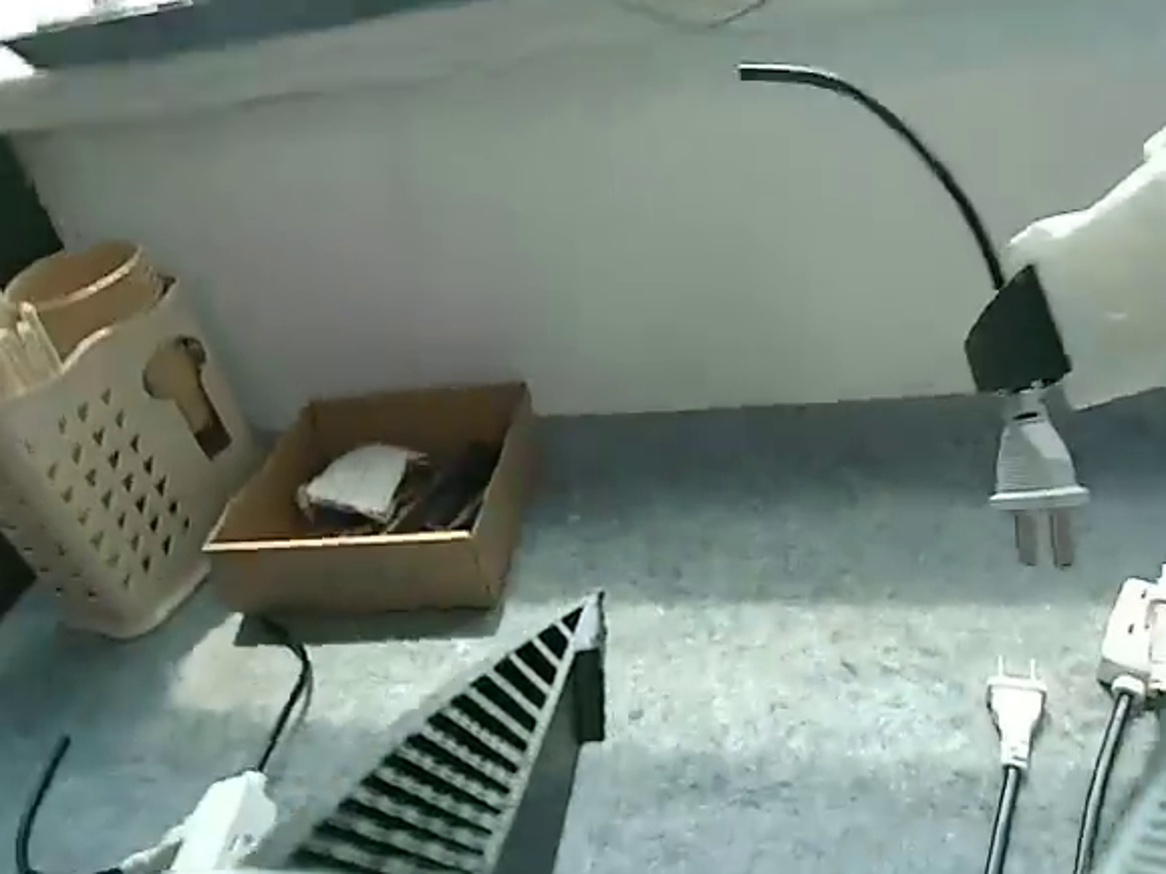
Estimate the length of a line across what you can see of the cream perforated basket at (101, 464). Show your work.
Actual size ≈ 13.8 cm
Opposite edges: (65, 373), (204, 568)
Size in pixels = sqrt((204 - 65)^2 + (568 - 373)^2) = 239 px
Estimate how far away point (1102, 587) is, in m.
0.425
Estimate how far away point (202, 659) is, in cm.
48.0
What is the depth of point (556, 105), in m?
0.494
